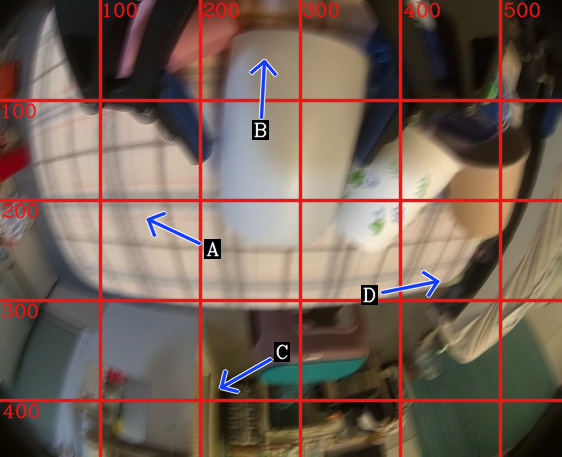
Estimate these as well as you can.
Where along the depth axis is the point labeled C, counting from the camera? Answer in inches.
about 62.1 inches
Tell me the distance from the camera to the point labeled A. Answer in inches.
about 6.4 inches
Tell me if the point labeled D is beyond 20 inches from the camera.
no
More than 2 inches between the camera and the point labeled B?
yes
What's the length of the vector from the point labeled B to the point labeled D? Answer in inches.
about 13.7 inches
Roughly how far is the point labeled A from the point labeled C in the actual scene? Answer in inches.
about 86.4 inches
